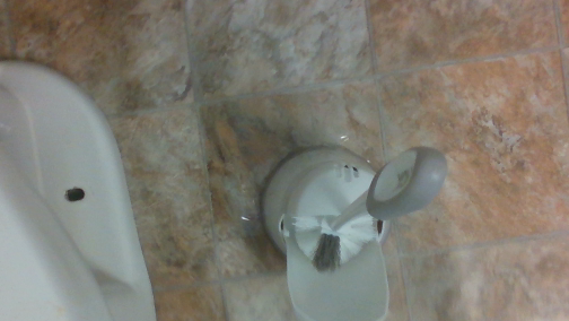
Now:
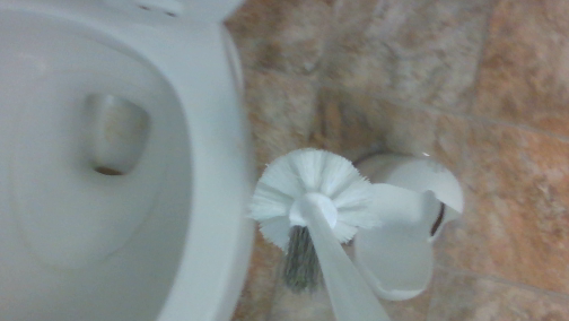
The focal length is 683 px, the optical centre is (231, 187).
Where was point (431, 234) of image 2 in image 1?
[379, 230]
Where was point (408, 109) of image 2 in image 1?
[305, 93]
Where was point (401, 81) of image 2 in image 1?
[288, 66]
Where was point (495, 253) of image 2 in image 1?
[459, 217]
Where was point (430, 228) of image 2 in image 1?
[375, 225]
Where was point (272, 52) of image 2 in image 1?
[133, 90]
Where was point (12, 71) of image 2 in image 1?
out of view
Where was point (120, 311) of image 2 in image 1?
out of view
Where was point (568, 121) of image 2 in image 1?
[487, 38]
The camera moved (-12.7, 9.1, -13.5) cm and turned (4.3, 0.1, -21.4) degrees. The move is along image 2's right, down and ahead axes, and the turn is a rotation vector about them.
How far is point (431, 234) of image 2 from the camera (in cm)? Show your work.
Same point in image 1: (379, 230)
Lens distortion: small
With the camera's turn undone = (379, 230) rotated by (-4.3, -0.1, 21.4) degrees = (344, 332)
Shift in y = 332 - 234 = 98 px
Pixels from centre = 332 - 187 = 145 px
Depth = (focal length * move down - pixels from centre * move ahead) / shift = (683 * 9.1 - 145 * (-13.5)) / 98 = (6215.3 - (-1957.5)) / 98 = 8172.8 / 98 = 83.4 cm
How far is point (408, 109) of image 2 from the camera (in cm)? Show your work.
Same point in image 1: (305, 93)
Lens distortion: small
With the camera's turn undone = (305, 93) rotated by (-4.3, -0.1, 21.4) degrees = (323, 177)
Shift in x = 323 - 408 = -85 px
Pixels from centre = 323 - 231 = 92 px
Depth = (focal length * move right - pixels from centre * move ahead) / shift = (683 * (-12.7) - 92 * (-13.5)) / (-85) = (-8674.1 - (-1242)) / (-85) = -7432.1 / (-85) = 87.4 cm
